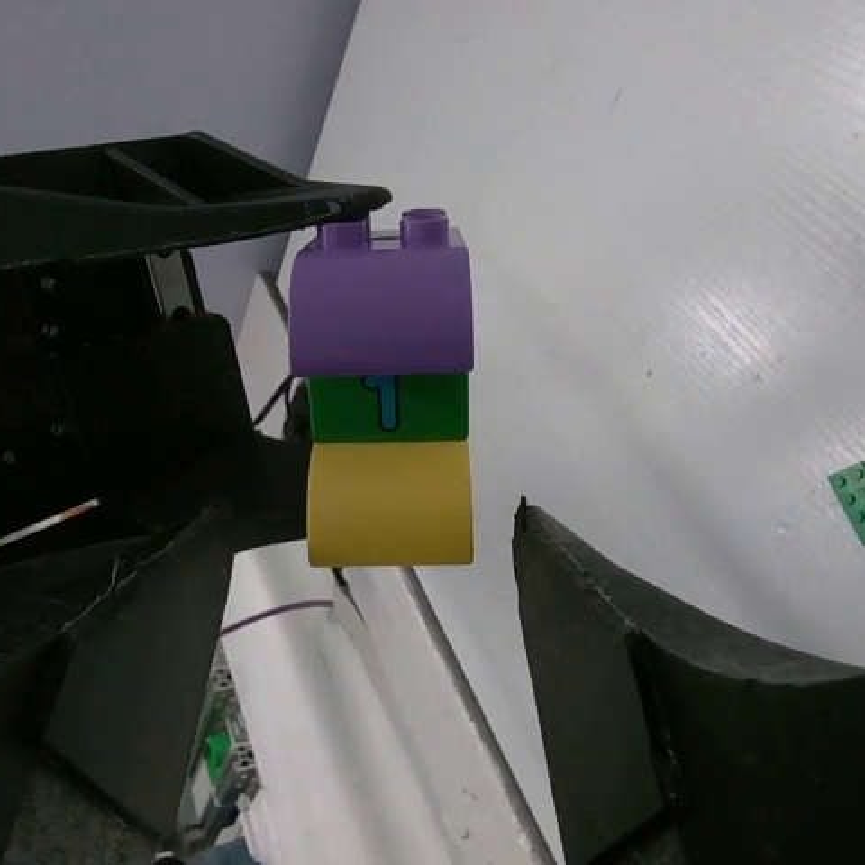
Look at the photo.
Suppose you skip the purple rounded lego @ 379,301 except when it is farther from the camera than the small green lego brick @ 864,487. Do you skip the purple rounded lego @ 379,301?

Yes.

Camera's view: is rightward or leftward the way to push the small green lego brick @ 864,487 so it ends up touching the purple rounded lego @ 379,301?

Leftward.

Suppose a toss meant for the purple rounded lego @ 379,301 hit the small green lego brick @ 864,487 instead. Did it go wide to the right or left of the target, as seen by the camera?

Right.

